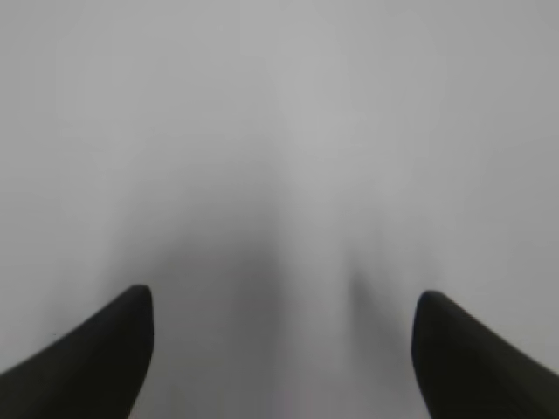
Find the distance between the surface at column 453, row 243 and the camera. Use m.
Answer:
Depth: 0.19 metres.
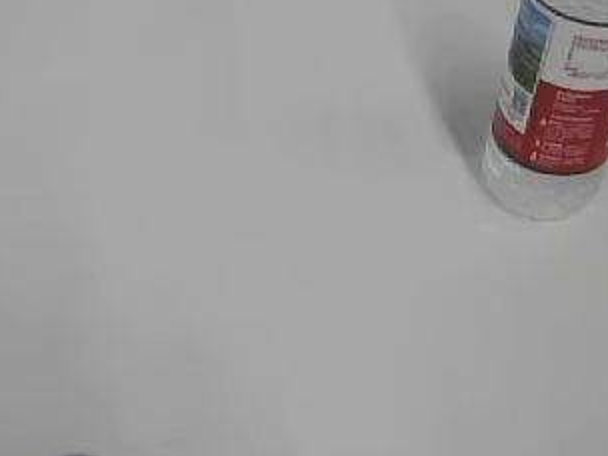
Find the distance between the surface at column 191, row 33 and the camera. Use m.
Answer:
Depth: 0.61 metres.
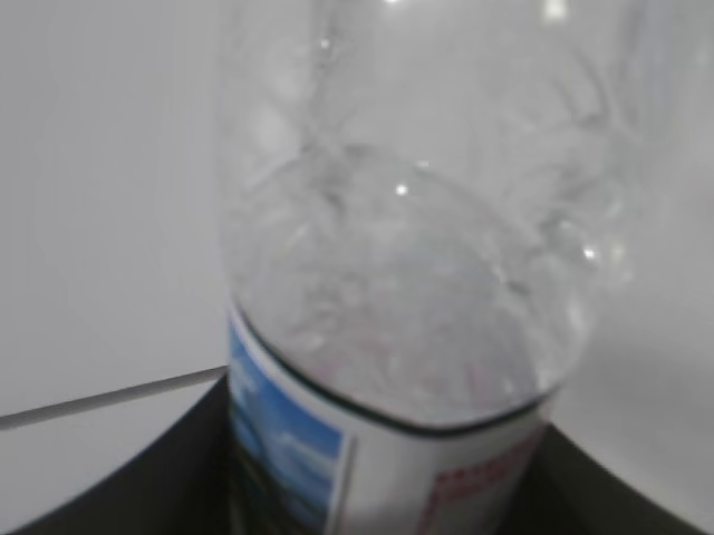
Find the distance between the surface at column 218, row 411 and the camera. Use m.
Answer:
Depth: 0.10 metres.
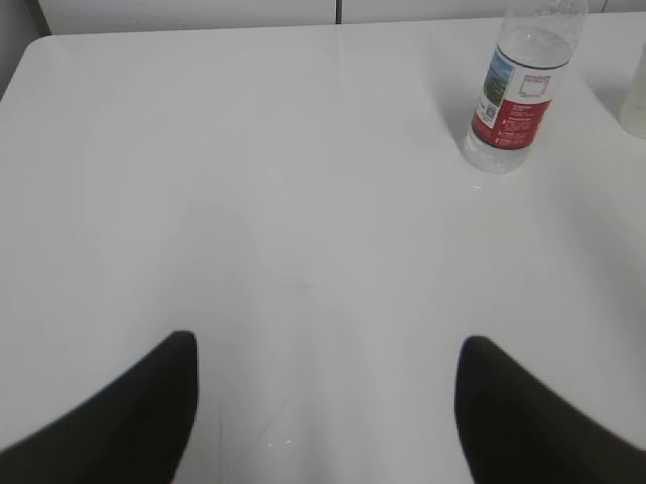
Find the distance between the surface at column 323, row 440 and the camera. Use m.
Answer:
Depth: 0.32 metres.
